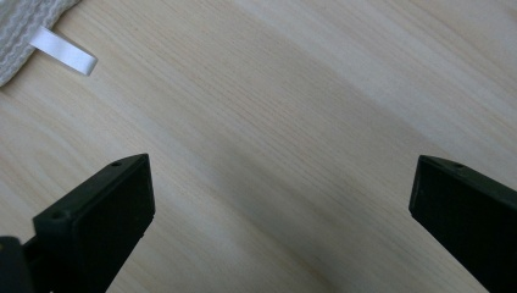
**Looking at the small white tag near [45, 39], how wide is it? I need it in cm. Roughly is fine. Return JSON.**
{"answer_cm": 1}

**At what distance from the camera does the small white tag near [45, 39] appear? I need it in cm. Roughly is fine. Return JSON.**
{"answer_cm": 14}

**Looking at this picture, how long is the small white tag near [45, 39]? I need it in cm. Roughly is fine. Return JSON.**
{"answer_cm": 3}

